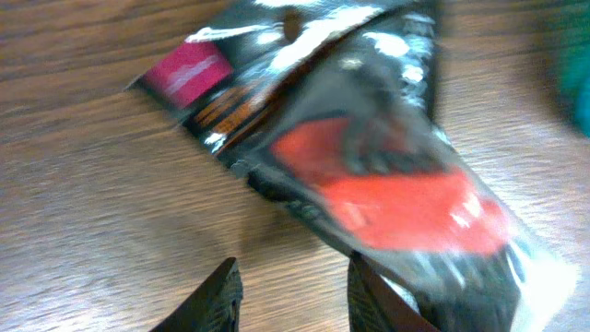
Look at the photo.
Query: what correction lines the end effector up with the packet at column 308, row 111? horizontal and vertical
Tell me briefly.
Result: 4 mm right and 49 mm up, then it's aligned.
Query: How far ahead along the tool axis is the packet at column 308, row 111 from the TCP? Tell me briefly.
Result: Around 13 mm to go.
